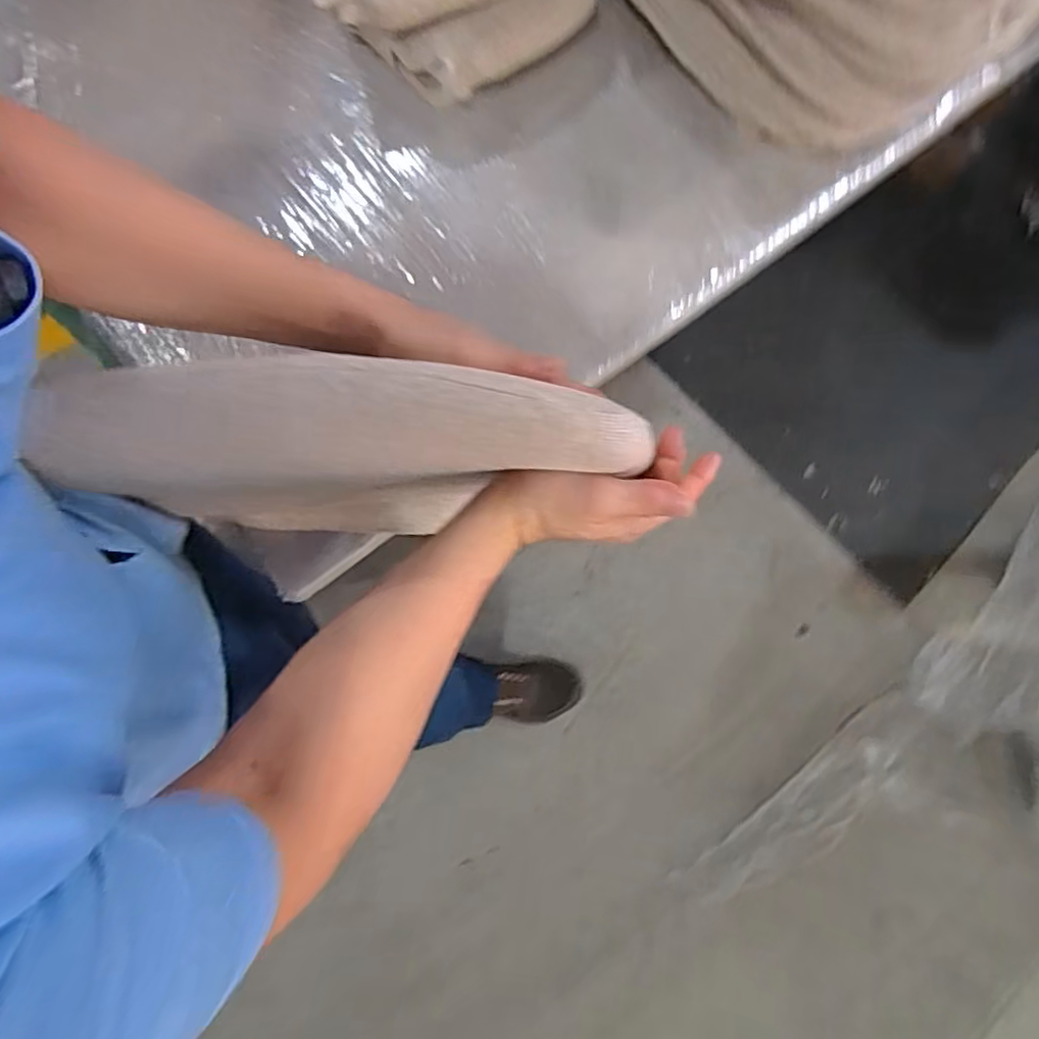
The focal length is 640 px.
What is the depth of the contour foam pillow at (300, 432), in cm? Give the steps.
Edges: (24, 424), (655, 460)
Physical size ≈ 44.6 cm
Size in pixels = √((655 − 24)² + (460 − 424)²) = 632 px
Depth = focal length × physical size / size in pixels = 640 × 44.6 / 632 = 45.2 cm
